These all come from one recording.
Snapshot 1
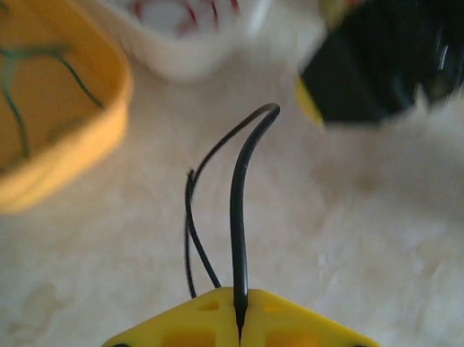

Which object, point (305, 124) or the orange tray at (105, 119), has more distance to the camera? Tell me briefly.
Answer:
Point (305, 124) lies farther out.
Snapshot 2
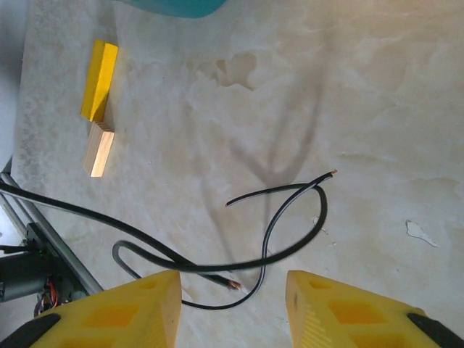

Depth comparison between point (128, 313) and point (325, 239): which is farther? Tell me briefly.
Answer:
Farther: point (325, 239)
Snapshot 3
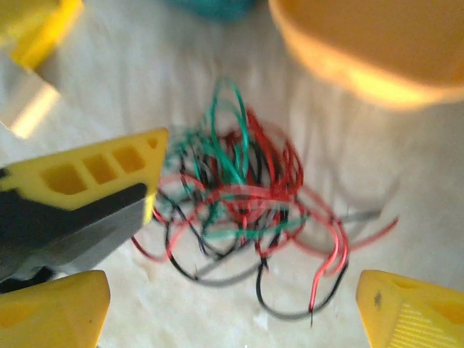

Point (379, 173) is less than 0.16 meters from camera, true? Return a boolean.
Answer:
false
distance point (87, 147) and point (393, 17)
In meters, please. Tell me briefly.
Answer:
The distance is about 0.258 meters.
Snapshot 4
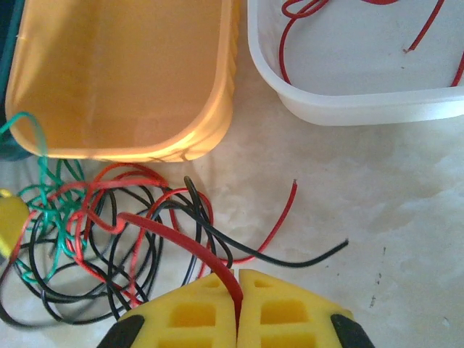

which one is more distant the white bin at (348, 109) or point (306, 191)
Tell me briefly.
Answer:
It's point (306, 191).
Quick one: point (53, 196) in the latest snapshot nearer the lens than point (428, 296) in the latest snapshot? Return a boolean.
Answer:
false
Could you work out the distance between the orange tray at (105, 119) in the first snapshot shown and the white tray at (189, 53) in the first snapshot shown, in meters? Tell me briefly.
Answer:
That's roughly 0.094 meters.
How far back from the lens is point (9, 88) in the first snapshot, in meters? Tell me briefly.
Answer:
About 0.307 meters.
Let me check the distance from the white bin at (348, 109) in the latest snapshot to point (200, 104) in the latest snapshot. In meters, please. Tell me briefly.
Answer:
About 0.124 meters, straight-line.
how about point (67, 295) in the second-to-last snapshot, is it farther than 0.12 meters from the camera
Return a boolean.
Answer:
false
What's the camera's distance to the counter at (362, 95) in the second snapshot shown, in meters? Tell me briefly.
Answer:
0.162 meters.
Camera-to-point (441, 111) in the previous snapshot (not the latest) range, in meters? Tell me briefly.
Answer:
The depth is 0.224 meters.
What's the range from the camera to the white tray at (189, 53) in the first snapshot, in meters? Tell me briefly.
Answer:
Estimated at 0.288 meters.
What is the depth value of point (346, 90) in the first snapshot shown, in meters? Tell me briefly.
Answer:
The camera is 0.189 meters from point (346, 90) in the first snapshot shown.
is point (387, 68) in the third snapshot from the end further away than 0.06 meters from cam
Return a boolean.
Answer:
true
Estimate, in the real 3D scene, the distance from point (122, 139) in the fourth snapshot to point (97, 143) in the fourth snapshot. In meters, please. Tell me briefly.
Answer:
Estimated: 0.025 meters.
